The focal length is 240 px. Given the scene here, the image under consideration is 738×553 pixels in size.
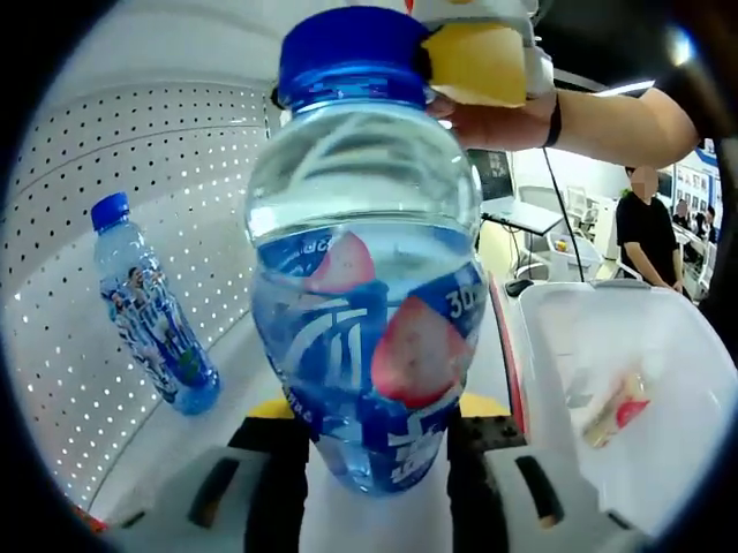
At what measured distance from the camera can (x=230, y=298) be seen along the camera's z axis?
1.021 ft

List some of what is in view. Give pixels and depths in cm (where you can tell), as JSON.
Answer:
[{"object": "white shopping basket", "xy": [600, 335]}, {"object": "perforated white back panel", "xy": [138, 184]}, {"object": "white worktop", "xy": [219, 426], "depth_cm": 15.3}, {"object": "small water bottle", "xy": [150, 311]}, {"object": "small wrapped snack", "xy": [611, 409]}]

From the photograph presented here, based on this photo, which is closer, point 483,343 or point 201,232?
point 483,343

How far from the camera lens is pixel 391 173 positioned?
1.95 inches

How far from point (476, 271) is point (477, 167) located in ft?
2.652

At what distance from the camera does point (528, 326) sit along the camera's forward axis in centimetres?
14.8

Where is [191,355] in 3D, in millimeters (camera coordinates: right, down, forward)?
(-162, 66, 160)

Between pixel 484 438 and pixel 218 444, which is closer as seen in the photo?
pixel 484 438

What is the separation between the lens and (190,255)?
243mm

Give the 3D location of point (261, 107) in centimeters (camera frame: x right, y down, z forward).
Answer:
(-20.2, -30.2, 30.9)

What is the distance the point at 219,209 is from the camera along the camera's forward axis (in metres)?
0.282

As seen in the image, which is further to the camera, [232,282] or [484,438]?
[232,282]

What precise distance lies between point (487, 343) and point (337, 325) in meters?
0.221

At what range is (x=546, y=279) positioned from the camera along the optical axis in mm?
981

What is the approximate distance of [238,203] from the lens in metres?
0.314

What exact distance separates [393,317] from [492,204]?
0.837m

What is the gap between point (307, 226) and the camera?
0.051 metres

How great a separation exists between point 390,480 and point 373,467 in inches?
0.81
